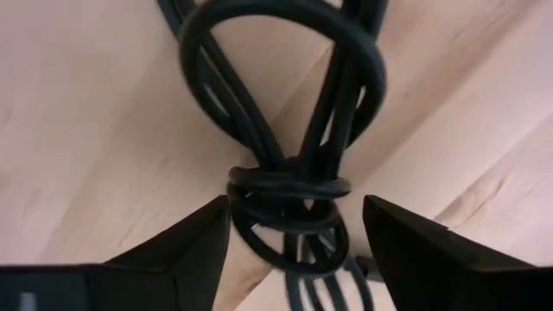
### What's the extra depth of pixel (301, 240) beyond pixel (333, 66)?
1.1 inches

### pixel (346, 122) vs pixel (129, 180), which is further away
pixel (129, 180)

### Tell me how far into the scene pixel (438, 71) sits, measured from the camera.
3.9 inches

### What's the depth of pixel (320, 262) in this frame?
3.9 inches

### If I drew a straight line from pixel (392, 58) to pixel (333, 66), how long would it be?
1.2 inches

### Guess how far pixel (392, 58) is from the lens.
3.7 inches

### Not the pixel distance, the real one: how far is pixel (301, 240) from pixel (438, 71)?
3.1 inches

